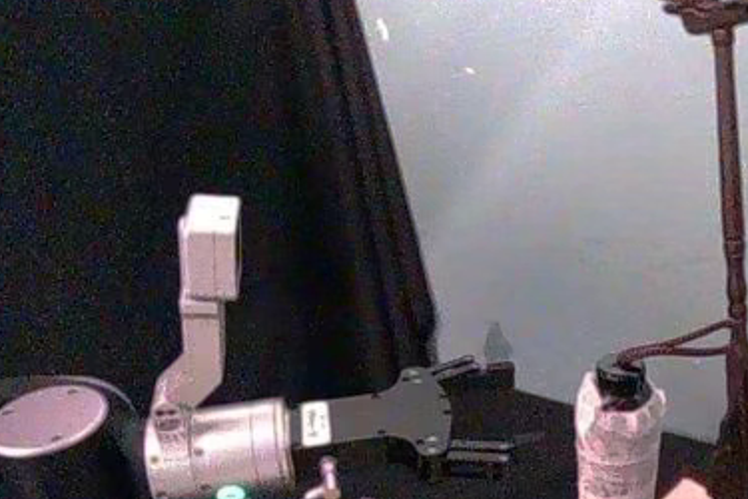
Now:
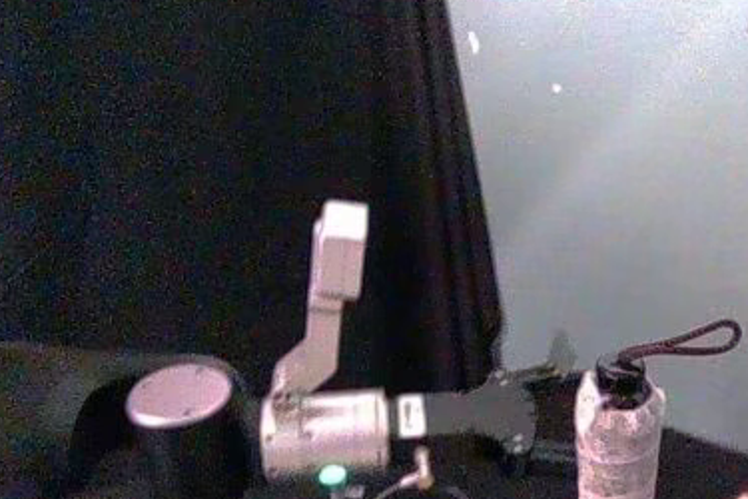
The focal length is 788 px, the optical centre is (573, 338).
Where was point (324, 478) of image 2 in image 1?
[221, 498]
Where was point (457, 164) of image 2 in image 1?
[375, 157]
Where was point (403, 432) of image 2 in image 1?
[307, 441]
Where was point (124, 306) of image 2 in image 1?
[21, 329]
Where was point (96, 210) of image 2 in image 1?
out of view
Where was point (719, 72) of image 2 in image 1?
[630, 41]
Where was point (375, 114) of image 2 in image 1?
[284, 110]
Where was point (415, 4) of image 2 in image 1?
out of view
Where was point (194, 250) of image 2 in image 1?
[95, 264]
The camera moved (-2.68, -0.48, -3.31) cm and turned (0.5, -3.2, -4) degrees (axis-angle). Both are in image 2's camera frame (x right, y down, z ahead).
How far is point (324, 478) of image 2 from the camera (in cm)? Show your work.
In image 1: (221, 498)
Lens distortion: small
Without the rotation = (221, 498) rotated by (-0.5, 3.2, 4) degrees = (262, 478)
Disparity in x = 262 − 324 = -62 px
Pixels from centre = 262 − 573 = -311 px
Depth = (focal length × move right − pixels from centre × move ahead) ÷ disparity = (788 × (-2.68) − (-311) × (-3.31)) ÷ (-62) = (-2111.84 − 1029.41) ÷ (-62) = -3141.25 ÷ (-62) = 50.7 cm
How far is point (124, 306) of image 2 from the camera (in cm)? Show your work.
In image 1: (21, 329)
Lens distortion: too large to triangulate
Depth ≈ 91.6 cm
